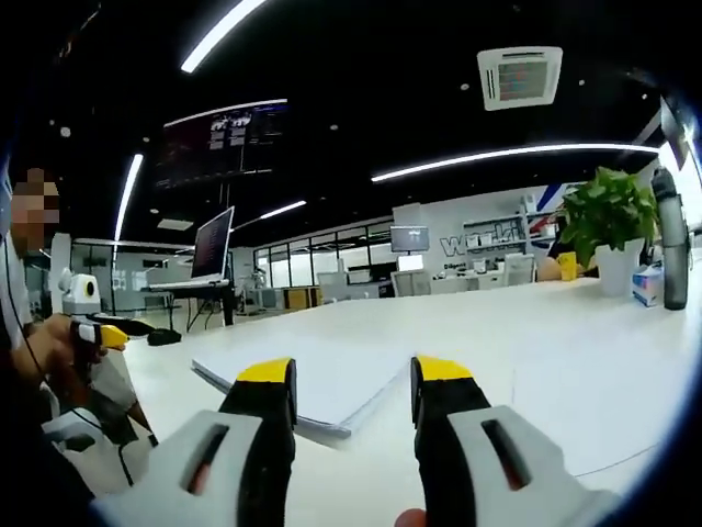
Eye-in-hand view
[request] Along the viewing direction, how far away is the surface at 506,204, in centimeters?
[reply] Approximately 435.2 cm.
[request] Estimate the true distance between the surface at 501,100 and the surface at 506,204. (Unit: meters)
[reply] It comes to 3.410 m.
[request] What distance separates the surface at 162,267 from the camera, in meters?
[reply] It's roughly 4.693 m from the lens.
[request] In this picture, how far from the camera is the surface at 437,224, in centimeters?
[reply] 521.6 cm from the camera.
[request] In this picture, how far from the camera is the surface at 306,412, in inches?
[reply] Roughly 6.2 in.
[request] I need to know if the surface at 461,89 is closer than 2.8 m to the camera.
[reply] Yes
